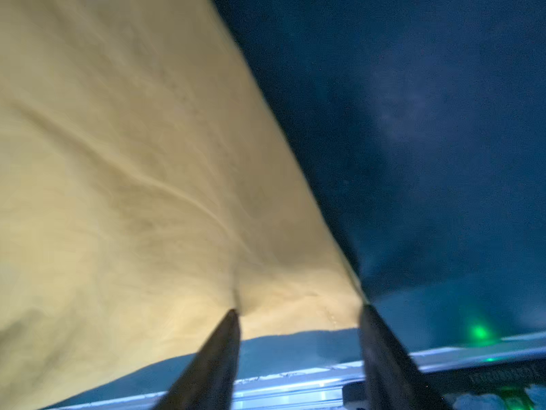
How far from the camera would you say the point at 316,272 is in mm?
82

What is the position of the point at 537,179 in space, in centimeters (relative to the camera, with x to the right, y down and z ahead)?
(7.1, -0.6, 5.4)

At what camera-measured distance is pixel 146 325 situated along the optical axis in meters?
0.11

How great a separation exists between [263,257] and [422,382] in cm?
5.5

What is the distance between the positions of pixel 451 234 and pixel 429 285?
0.03 metres

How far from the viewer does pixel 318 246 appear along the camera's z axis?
0.08 meters

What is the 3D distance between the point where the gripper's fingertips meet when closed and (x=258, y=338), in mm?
40

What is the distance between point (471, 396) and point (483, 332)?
0.05 meters

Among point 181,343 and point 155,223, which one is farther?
point 181,343

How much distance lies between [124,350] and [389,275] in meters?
0.13

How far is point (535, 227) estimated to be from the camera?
0.06 metres

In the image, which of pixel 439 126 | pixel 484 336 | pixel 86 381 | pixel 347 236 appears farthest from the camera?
pixel 86 381

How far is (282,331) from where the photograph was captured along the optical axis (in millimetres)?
110

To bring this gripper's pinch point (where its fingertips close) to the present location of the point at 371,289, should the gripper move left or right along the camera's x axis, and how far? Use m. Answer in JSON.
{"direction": "right", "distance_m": 0.032}

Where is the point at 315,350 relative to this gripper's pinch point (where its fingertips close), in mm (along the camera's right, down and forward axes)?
(17, 30, 34)

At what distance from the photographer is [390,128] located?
0.05 meters

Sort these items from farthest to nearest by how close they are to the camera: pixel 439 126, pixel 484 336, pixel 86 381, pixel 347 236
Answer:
1. pixel 86 381
2. pixel 484 336
3. pixel 347 236
4. pixel 439 126

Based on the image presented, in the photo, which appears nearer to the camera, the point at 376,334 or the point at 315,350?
the point at 376,334

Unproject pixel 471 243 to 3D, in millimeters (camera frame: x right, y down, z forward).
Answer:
(66, 12, 71)

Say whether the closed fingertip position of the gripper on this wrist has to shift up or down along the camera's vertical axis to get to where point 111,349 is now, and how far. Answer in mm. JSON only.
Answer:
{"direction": "down", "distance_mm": 21}

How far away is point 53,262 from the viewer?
91 mm

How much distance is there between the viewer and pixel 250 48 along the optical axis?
0.04 metres

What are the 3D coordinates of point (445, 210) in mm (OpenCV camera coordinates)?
(52, 2, 64)

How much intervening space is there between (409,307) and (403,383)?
1.75 inches

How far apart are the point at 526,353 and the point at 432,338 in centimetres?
5.6

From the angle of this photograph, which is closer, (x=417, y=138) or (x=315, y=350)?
(x=417, y=138)

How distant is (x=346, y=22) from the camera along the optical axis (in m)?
0.04
